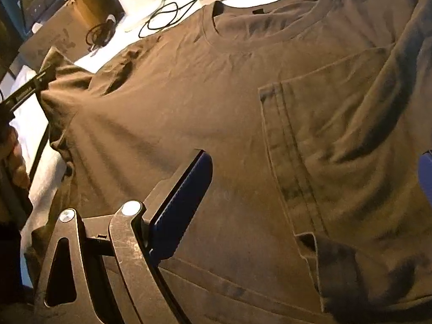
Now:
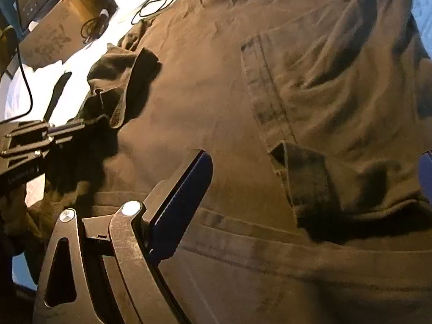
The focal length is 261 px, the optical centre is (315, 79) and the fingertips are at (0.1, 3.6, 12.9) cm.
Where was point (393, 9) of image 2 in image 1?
out of view
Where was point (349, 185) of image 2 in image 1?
[378, 281]
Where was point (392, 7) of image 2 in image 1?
out of view
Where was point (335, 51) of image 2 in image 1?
[370, 124]
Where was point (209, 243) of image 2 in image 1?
[232, 314]
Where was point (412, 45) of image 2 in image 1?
out of view
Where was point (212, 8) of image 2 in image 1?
[226, 35]
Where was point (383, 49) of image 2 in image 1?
[423, 127]
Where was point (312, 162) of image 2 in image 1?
[342, 256]
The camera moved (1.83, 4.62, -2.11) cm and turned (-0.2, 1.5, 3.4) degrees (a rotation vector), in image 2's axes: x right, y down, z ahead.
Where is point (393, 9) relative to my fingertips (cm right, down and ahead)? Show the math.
In image 1: out of view, so can't triangulate
Estimated depth ≈ 19.4 cm
Right of the camera ≈ 6.1 cm
Down from the camera ≈ -5.5 cm
From the fingertips = (right, down, depth) - fingertips = (6.1, -5.5, 19.4) - (0.1, 3.6, 12.9) = (6.0, -9.1, 6.5) cm
If I closed now, would that point be between the fingertips? no
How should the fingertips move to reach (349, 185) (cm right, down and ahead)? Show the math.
In image 1: (378, 281)
Lens distortion: too large to triangulate
Estimated depth ≈ 12.2 cm
Right of the camera ≈ 1.7 cm
Down from the camera ≈ 5.3 cm
From the fingertips = (right, down, depth) - fingertips = (1.7, 5.3, 12.2) - (0.1, 3.6, 12.9) = (1.6, 1.7, -0.7) cm
If I closed now, would that point be between the fingertips? maybe
